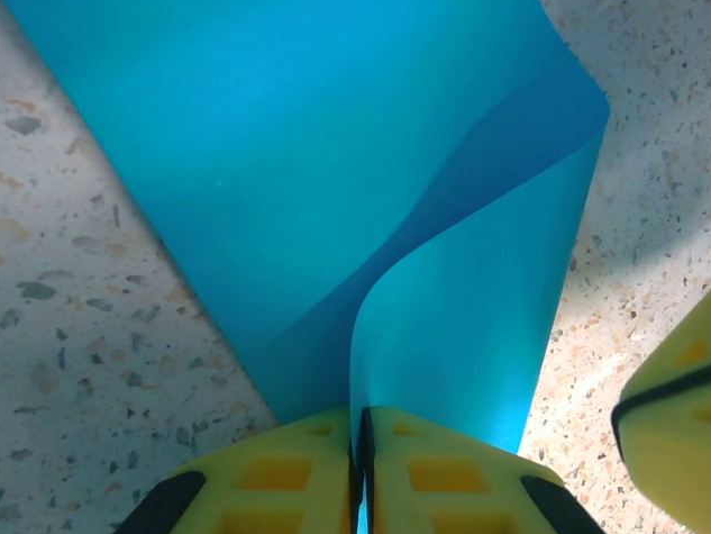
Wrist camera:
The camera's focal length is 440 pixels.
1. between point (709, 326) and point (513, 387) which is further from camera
point (513, 387)
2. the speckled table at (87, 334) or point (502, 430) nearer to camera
speckled table at (87, 334)
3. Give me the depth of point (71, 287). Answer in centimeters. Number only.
7.3
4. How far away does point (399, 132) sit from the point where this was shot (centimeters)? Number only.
9.0
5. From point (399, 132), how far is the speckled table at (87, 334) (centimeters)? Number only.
7.0
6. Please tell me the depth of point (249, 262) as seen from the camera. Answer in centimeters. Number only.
8.2
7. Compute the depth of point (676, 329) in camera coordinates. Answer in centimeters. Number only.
7.5
